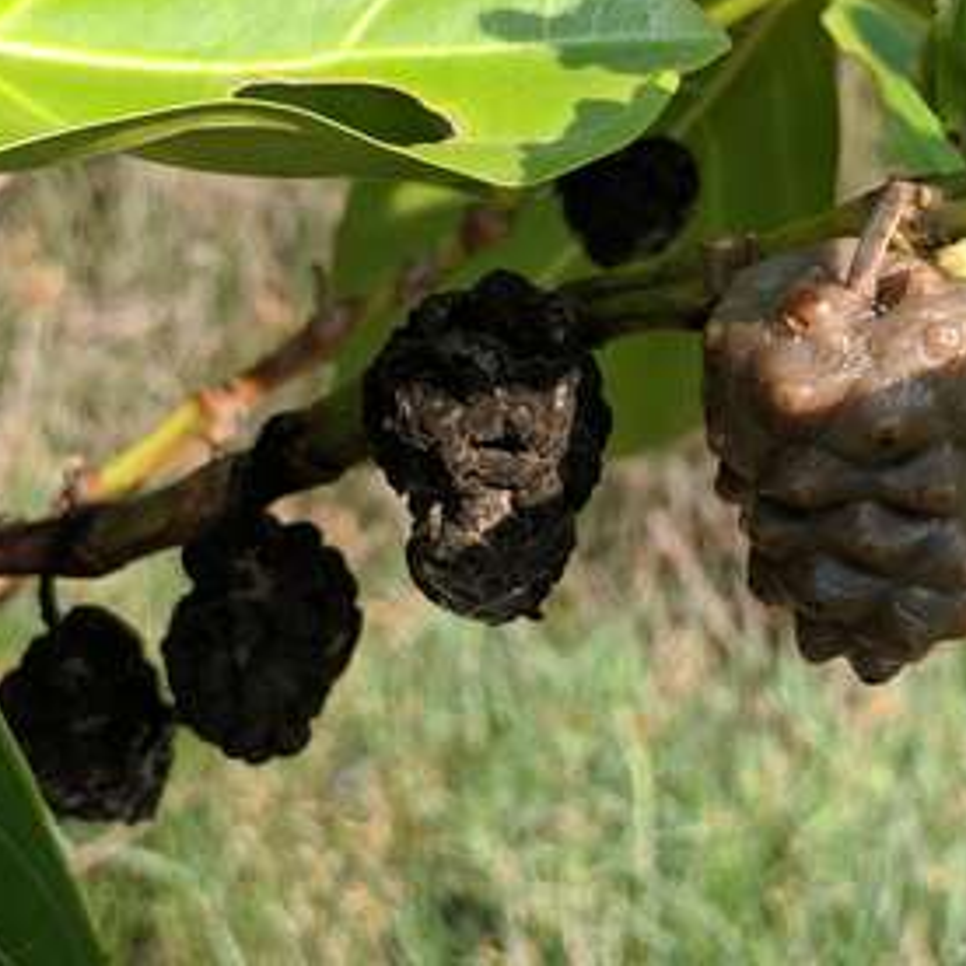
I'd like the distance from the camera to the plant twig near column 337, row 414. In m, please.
0.584
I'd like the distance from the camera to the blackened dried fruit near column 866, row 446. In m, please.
0.536
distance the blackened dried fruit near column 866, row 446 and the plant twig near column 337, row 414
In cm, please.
8.9
